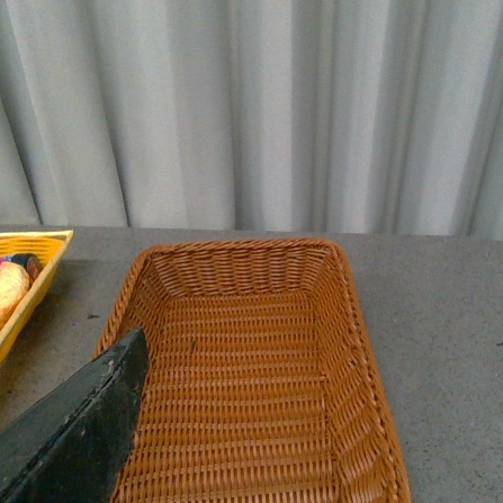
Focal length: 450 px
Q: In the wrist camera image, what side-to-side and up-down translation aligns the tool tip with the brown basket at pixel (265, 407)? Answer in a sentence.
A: The sideways and vertical offset from the gripper's axis to the brown basket is 0.028 metres to the left and 0.270 metres down.
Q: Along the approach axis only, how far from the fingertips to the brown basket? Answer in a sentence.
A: Moving straight along its axis, the tool tip reaches the level of the brown basket after 0.201 metres.
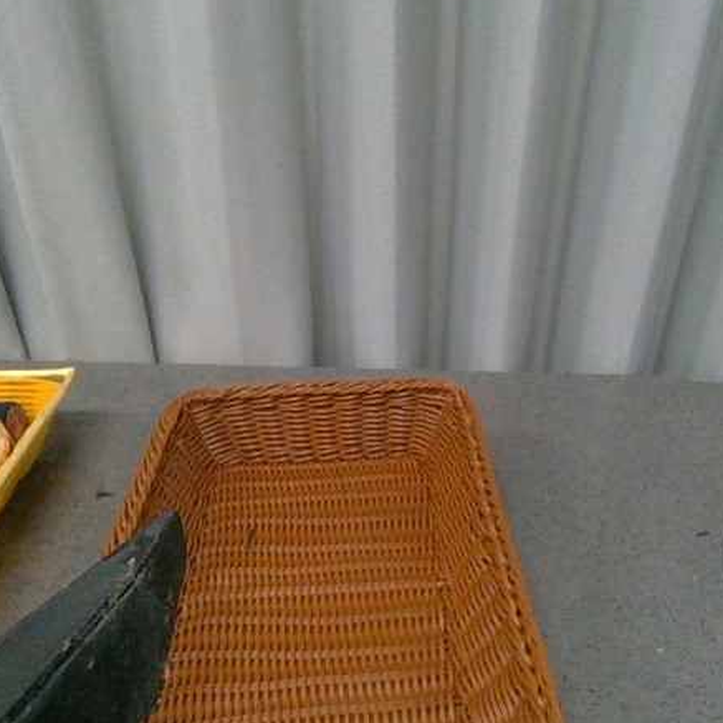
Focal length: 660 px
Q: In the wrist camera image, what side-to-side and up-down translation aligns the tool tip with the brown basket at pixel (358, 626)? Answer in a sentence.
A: The sideways and vertical offset from the gripper's axis to the brown basket is 0.028 metres to the left and 0.269 metres down.
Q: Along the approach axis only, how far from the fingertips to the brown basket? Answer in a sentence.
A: Moving straight along its axis, the tool tip reaches the level of the brown basket after 0.201 metres.
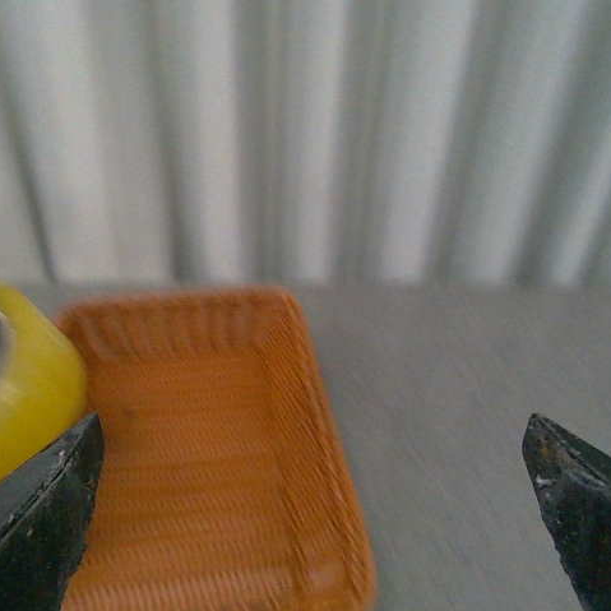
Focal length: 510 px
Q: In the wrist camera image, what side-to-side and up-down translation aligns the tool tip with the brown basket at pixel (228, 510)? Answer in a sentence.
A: The sideways and vertical offset from the gripper's axis to the brown basket is 0.034 metres to the left and 0.254 metres down.
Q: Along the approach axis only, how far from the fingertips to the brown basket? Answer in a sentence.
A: Moving straight along its axis, the tool tip reaches the level of the brown basket after 0.182 metres.
